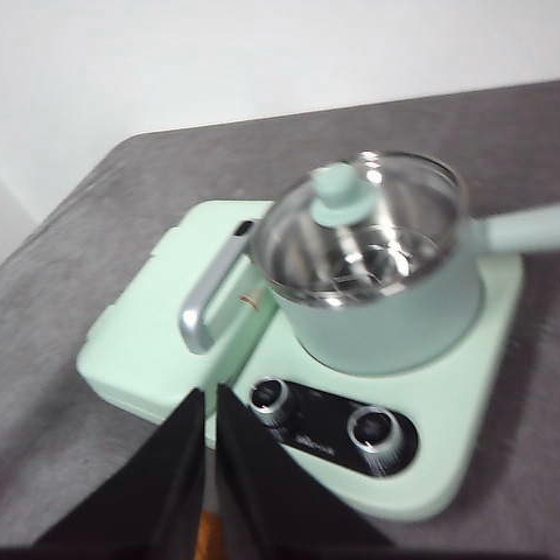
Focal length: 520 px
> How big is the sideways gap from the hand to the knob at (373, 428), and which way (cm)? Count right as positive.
+11.0
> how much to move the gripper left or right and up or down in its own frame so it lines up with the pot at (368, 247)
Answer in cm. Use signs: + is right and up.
[+13.2, -6.2]
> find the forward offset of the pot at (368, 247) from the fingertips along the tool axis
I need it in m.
0.310
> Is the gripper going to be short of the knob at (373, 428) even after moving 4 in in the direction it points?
yep
